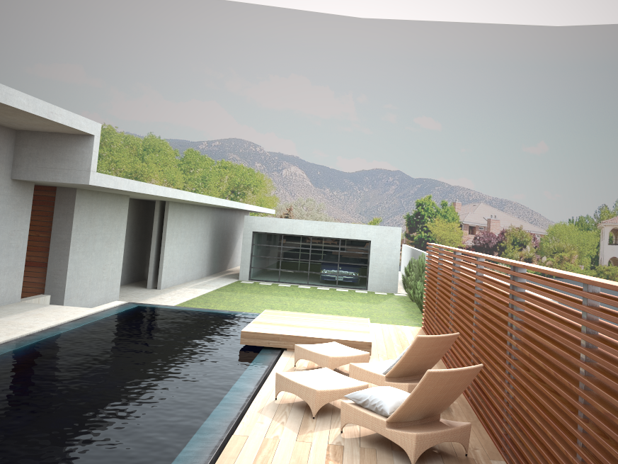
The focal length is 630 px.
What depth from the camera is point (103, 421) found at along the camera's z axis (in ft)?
19.9

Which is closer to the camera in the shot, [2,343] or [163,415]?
[163,415]

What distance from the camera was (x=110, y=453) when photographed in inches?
208

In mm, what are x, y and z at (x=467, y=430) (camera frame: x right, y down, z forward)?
(1410, 1748, 5727)

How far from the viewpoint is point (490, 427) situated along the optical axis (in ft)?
20.7

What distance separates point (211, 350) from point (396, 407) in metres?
4.28

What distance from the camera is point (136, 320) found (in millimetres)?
11500

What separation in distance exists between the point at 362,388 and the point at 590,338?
11.2ft

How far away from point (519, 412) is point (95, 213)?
1263cm

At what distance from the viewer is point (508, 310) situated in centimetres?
582

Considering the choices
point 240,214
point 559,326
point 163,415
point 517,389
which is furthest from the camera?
point 240,214

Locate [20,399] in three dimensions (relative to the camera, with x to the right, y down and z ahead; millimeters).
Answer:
(-2865, 1648, 6522)

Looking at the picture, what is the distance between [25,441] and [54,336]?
444 cm

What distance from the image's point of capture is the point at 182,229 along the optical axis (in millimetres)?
23334

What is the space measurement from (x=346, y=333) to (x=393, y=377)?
9.62ft

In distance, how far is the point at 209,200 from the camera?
68.2ft

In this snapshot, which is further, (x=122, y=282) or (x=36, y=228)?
(x=122, y=282)

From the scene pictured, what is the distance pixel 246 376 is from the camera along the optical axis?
8.07 m

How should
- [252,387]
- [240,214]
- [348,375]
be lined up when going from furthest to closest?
[240,214] > [348,375] > [252,387]

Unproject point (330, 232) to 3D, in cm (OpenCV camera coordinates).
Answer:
(92, -1, 2700)

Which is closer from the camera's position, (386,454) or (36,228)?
(386,454)

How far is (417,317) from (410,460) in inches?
559

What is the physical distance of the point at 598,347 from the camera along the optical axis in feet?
12.0
